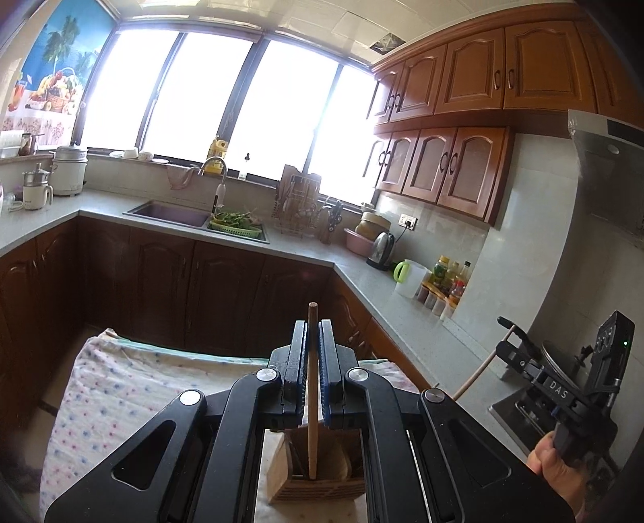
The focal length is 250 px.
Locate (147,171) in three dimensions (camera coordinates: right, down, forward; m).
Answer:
(-1.110, -0.628, 1.348)

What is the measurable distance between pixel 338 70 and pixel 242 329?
6.716ft

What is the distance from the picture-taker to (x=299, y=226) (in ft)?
5.264

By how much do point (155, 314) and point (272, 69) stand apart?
1.884 m

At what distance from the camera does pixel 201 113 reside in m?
1.468

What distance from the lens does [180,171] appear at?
139.9cm

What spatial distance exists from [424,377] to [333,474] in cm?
47.8

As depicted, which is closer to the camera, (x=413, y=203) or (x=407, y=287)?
(x=407, y=287)

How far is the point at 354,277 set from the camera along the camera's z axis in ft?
3.812

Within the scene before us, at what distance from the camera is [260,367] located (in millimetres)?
497

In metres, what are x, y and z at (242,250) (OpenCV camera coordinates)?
(-0.324, -0.064, 1.168)

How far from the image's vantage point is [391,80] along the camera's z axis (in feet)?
4.282

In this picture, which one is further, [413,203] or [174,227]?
[413,203]

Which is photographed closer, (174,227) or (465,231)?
(174,227)

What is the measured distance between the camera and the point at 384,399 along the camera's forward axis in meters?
0.066

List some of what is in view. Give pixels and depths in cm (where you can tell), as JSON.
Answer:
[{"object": "wooden chopstick", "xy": [312, 386]}, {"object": "sink", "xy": [173, 211], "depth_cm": 137.9}, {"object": "kettle", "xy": [381, 250], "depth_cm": 144.3}, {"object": "dotted cloth", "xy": [112, 398]}, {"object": "wooden utensil holder", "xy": [317, 478]}]

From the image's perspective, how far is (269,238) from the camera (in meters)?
1.359

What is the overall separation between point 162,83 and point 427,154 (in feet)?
6.330
